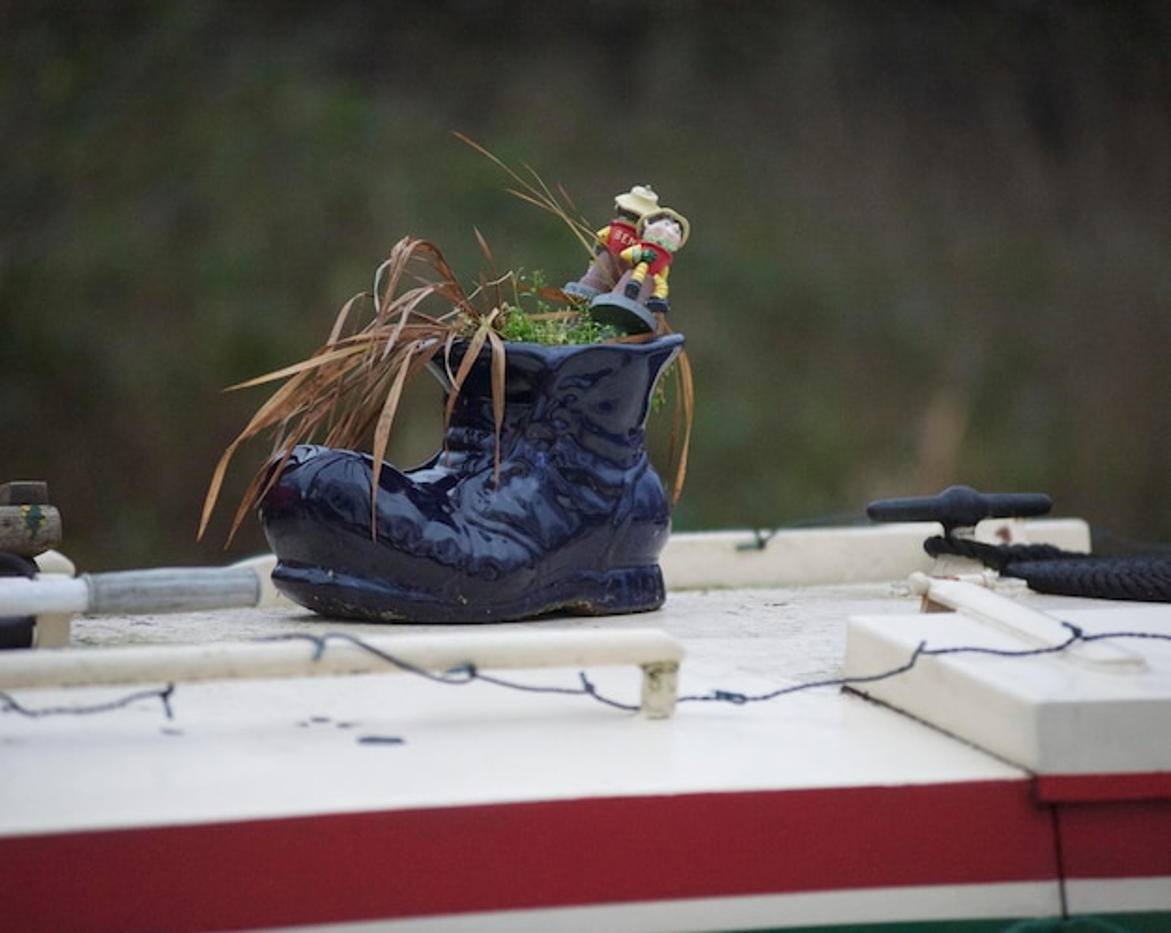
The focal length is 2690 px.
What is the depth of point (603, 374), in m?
1.841
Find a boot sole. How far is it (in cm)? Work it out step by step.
Position in the image: (472, 610)
Endpoints: (277, 588), (663, 599)
Size in the image = sqrt((663 - 277)**2 + (599 - 588)**2) = 386 px
Actual size ~ 25.9 cm
Distance = focal length * actual size / size in the image = 2690 * 25.9 / 386 = 180.5 cm
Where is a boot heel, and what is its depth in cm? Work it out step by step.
Position in the image: (620, 591)
Endpoints: (565, 608), (665, 586)
Size in the image = sqrt((665 - 565)**2 + (608 - 586)**2) = 102 px
Actual size ~ 7.2 cm
Distance = focal length * actual size / size in the image = 2690 * 7.2 / 102 = 189.9 cm
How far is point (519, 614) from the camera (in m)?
1.823
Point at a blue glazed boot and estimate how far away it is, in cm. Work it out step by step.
Position in the image: (489, 522)
Endpoints: (275, 574), (646, 451)
Size in the image = sqrt((646 - 275)**2 + (574 - 451)**2) = 391 px
Actual size ~ 26.5 cm
Distance = focal length * actual size / size in the image = 2690 * 26.5 / 391 = 182.3 cm
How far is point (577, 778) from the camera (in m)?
1.395
